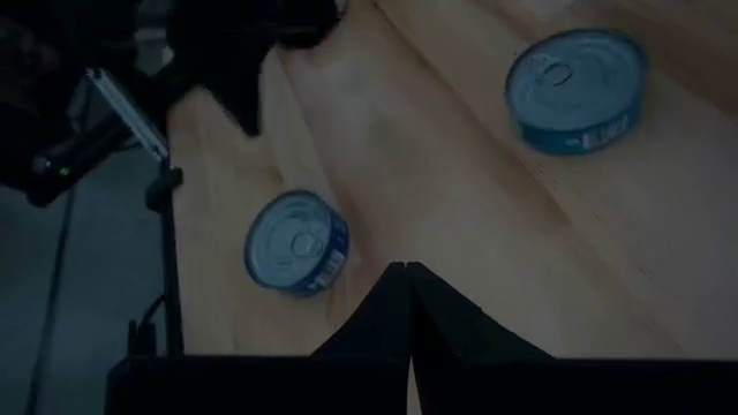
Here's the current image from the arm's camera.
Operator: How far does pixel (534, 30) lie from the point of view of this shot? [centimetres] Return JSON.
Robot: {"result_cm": 32.0}
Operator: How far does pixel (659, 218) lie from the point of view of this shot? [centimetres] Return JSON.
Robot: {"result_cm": 22.0}
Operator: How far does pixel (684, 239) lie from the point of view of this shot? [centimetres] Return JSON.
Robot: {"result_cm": 21.1}
